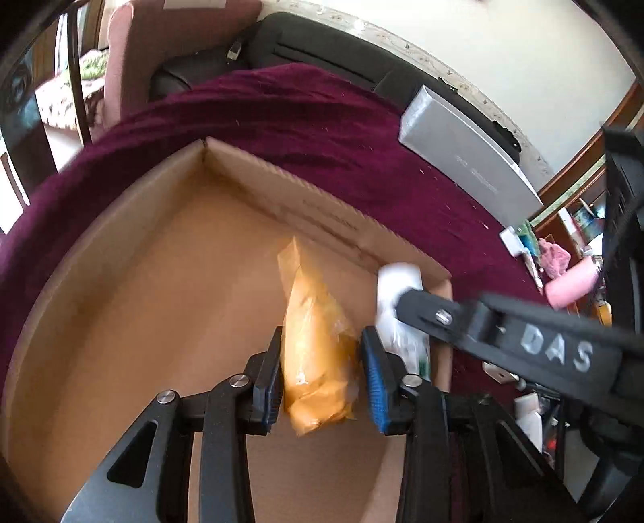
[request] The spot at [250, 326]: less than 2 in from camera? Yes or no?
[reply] no
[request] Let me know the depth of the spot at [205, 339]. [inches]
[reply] 4.5
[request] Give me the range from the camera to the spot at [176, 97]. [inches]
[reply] 7.3
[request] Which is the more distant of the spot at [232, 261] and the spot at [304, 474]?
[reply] spot at [232, 261]
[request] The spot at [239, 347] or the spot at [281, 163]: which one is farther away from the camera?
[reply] spot at [281, 163]
